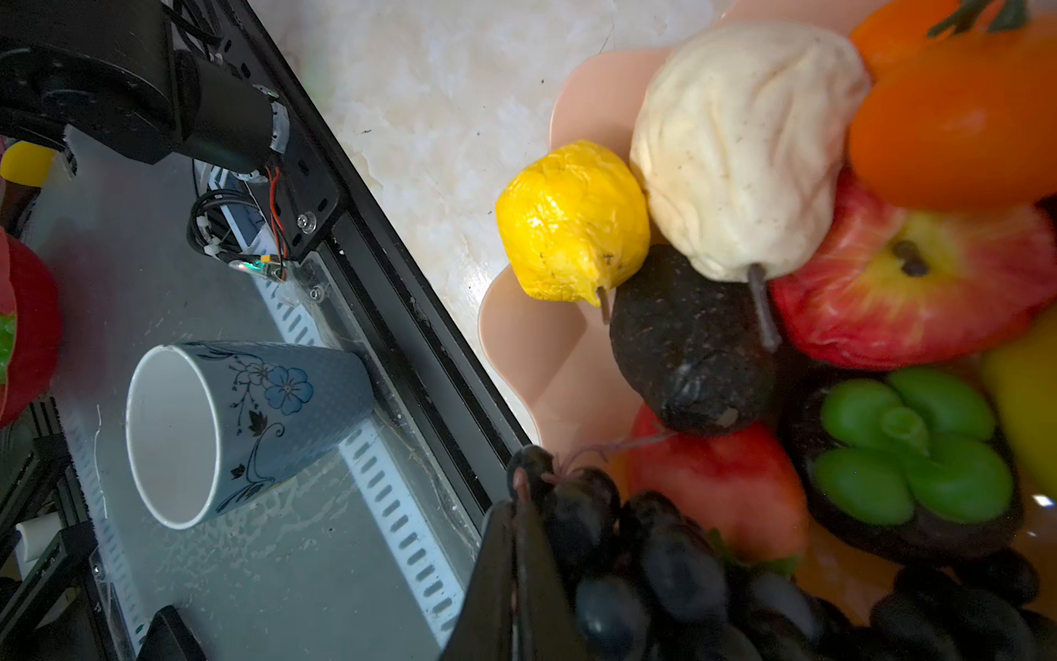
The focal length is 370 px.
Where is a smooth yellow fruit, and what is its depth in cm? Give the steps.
Location: (570, 207)
Opposite edges: (541, 159), (607, 289)
Size in pixels = sqrt((607 - 541)^2 + (289 - 159)^2) = 146 px
Actual size: about 4.8 cm
Depth = focal length * actual size / size in pixels = 370 * 4.8 / 146 = 12.2 cm
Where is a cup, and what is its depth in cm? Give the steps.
Location: (236, 411)
Opposite edges: (215, 341), (274, 484)
Size in pixels = sqrt((274 - 215)^2 + (484 - 341)^2) = 155 px
Actual size: about 7.2 cm
Depth = focal length * actual size / size in pixels = 370 * 7.2 / 155 = 17.2 cm
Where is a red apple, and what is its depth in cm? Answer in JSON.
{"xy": [915, 287], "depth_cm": 10.3}
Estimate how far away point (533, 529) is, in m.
0.081
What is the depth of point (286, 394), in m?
0.191
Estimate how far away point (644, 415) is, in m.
0.156
